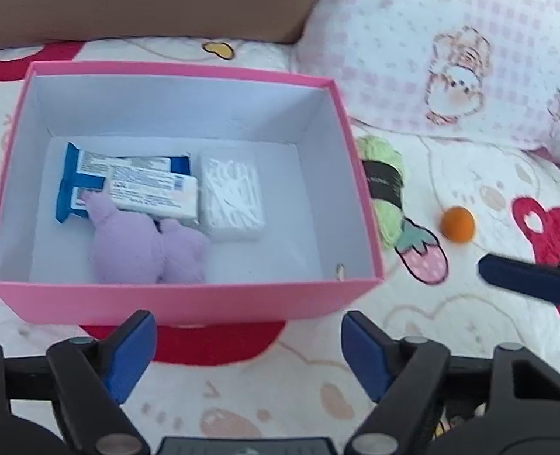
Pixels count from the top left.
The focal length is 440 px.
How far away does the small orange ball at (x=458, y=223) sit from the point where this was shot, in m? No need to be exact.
0.47m
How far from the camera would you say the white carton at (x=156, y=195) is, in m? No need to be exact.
0.37m
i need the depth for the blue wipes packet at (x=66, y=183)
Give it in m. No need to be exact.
0.36m
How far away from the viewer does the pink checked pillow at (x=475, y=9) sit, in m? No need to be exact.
0.46m
